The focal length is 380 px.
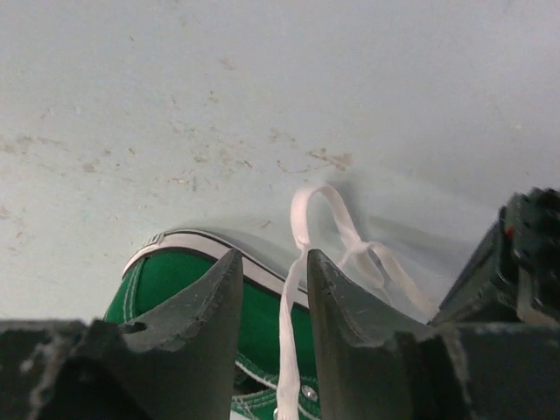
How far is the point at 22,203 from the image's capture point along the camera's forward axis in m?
0.206

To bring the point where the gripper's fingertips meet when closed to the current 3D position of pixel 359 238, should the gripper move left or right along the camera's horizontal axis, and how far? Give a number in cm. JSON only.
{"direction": "right", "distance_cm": 5.1}

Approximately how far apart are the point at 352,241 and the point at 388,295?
0.155 feet

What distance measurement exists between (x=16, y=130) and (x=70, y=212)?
50 mm

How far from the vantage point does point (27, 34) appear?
0.179 m

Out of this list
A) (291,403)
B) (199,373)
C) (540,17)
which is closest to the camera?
(199,373)

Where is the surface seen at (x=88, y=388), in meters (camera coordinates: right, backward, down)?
(-0.020, -0.039, 0.019)

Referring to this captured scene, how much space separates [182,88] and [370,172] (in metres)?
0.113

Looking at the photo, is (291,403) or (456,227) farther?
(456,227)

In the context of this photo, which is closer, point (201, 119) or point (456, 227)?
point (201, 119)

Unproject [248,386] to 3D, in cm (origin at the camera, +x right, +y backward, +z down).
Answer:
(-1.6, -18.7, 8.8)

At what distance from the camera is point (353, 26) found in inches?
7.50

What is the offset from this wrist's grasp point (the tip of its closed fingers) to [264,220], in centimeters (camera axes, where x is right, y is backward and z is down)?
(-0.6, -7.2, -1.2)

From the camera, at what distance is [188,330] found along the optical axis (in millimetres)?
74

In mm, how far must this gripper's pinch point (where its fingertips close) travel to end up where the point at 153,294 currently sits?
70

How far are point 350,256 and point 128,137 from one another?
14.6cm

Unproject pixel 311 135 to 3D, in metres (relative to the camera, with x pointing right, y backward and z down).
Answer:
(0.017, -0.207, -0.041)

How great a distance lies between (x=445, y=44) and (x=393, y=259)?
12.5 centimetres

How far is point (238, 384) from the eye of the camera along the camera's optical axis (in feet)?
0.609

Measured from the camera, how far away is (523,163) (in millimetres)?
223

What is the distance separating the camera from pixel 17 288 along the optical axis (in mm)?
222

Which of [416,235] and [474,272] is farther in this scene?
[416,235]

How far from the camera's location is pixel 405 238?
0.765 ft

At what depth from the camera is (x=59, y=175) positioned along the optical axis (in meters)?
0.202

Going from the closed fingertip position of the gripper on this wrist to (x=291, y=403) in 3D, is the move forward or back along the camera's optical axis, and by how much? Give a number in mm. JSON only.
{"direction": "forward", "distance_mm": 24}

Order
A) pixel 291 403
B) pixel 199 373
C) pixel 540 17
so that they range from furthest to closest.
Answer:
pixel 540 17 → pixel 291 403 → pixel 199 373

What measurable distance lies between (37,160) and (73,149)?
0.021 m
